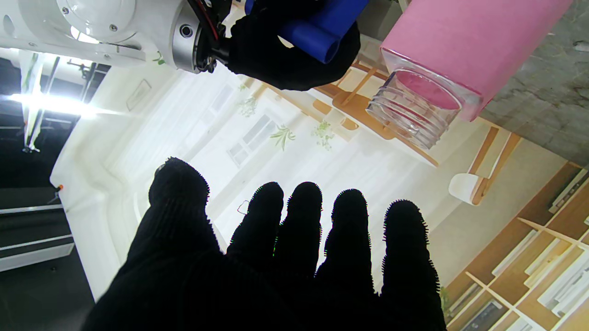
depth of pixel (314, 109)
608 mm
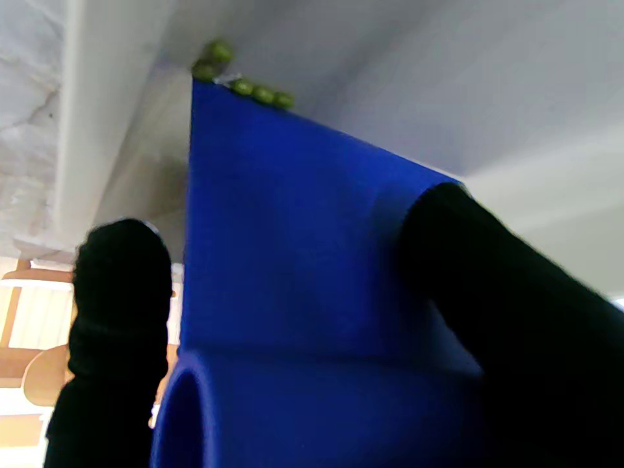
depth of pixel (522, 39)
91 mm
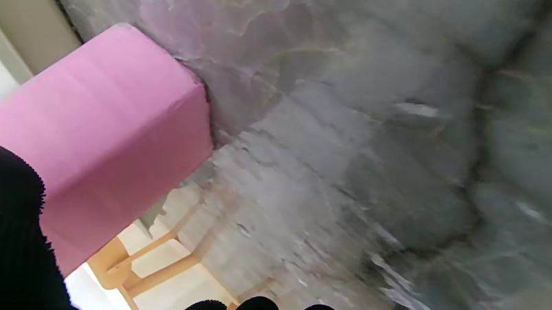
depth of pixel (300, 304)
262 mm
